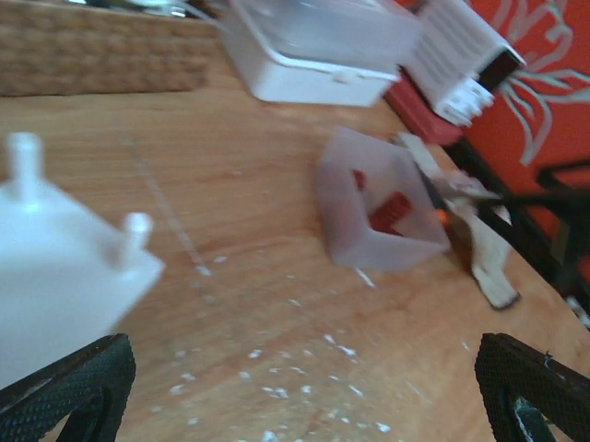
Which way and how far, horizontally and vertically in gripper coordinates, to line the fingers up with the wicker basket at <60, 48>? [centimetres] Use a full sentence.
The in-plane displacement from the gripper axis to the wicker basket at <60, 48> amounts to 19.8 centimetres to the left and 7.7 centimetres up.
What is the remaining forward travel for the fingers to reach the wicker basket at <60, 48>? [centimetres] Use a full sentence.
Moving straight along its axis, the tool tip reaches the level of the wicker basket at <60, 48> after 24.6 centimetres.
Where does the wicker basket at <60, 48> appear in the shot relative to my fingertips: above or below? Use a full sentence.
The wicker basket at <60, 48> appears above the fingertips in the shot.
